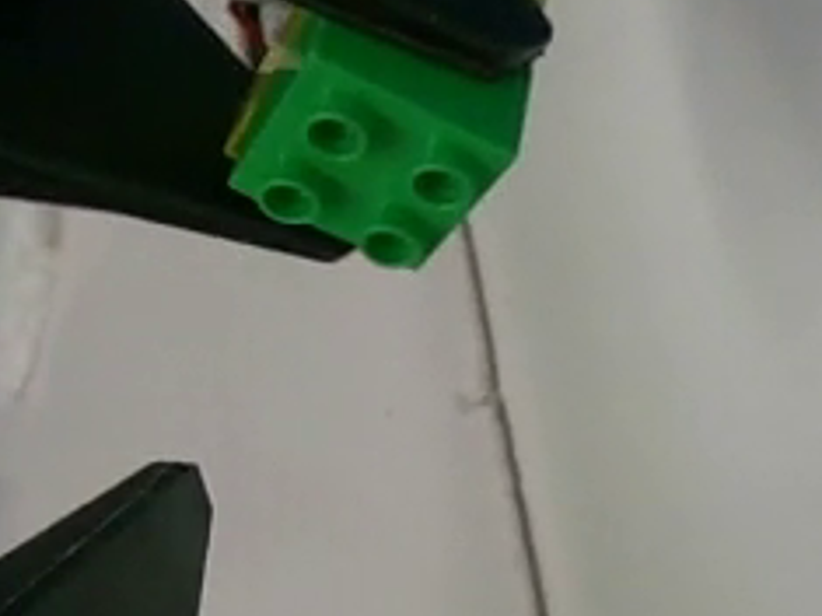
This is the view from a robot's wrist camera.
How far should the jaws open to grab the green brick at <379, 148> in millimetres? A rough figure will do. 36 millimeters.
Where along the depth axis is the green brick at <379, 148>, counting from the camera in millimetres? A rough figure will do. 192 millimeters.
